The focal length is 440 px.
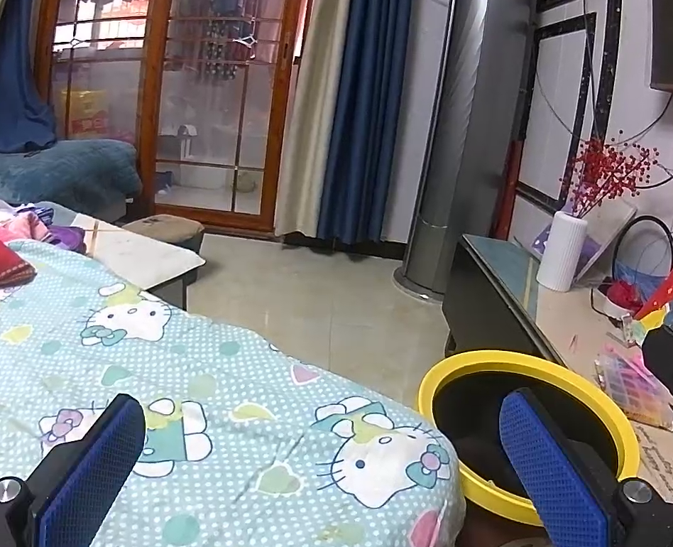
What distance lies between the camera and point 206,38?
2.130 metres

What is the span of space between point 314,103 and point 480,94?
761 mm

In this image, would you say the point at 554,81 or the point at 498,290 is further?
the point at 554,81

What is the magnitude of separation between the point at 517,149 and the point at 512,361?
1.595m

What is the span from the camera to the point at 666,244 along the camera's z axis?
85.9 cm

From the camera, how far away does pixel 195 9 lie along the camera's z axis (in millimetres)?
2063

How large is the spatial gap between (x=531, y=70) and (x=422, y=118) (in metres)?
0.603

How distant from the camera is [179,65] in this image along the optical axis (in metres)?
2.173

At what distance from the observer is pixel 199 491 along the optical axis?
0.228 meters

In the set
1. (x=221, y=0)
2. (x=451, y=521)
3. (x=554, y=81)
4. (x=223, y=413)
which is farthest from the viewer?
(x=221, y=0)

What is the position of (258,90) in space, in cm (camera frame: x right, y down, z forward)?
(-41.9, -100.9, 223.6)

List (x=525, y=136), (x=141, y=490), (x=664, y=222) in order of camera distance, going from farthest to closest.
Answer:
(x=525, y=136) → (x=664, y=222) → (x=141, y=490)

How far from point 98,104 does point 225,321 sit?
173.0 cm

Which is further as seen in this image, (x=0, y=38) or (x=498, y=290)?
(x=0, y=38)

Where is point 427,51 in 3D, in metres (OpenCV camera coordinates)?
(0.455, -1.094, 1.932)

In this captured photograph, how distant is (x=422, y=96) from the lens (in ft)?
6.627

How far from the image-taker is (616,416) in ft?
1.399

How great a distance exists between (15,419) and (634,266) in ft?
4.174

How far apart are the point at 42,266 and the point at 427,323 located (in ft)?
4.840

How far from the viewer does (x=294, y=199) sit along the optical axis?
2142 mm

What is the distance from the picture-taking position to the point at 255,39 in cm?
214.0

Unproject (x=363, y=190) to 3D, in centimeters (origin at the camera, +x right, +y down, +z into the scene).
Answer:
(13.0, -39.9, 208.4)

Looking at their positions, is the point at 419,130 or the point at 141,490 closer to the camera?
the point at 141,490
